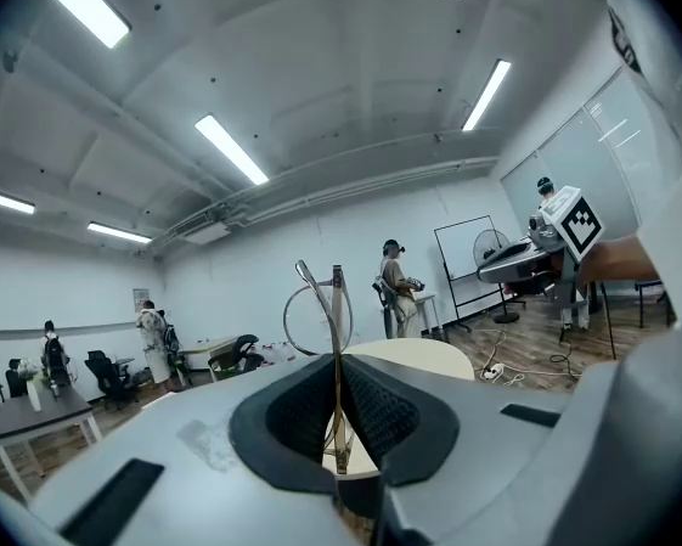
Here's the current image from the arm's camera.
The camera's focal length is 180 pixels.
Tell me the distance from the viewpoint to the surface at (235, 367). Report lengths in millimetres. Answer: 2367 millimetres
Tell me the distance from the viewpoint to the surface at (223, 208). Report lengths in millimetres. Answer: 2625 millimetres
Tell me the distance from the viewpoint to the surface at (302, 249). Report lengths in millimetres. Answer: 3225 millimetres
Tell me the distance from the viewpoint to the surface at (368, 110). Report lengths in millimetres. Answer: 2254 millimetres
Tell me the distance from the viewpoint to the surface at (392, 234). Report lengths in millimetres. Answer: 3138 millimetres
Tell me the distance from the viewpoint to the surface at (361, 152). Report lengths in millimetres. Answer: 3099 millimetres
